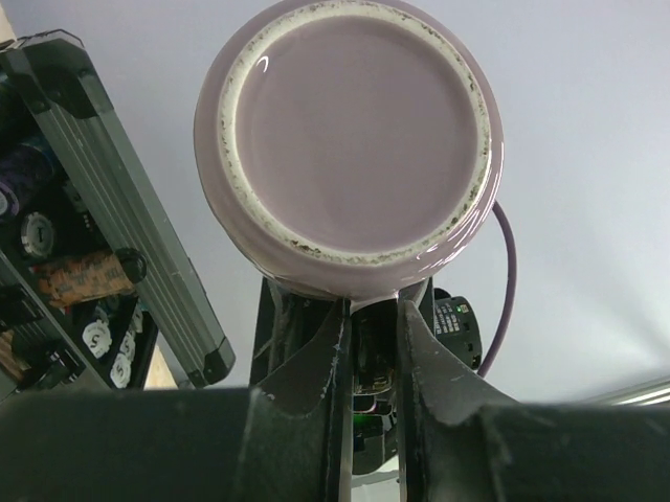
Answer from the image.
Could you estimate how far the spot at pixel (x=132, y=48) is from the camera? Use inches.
25 inches
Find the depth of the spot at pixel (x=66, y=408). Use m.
0.04 meters
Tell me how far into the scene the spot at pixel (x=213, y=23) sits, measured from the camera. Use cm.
62 centimeters
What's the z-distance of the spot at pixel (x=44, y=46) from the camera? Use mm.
316 millimeters
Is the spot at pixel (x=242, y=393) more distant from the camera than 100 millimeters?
Nope
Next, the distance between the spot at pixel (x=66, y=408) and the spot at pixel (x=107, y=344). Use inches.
19 inches
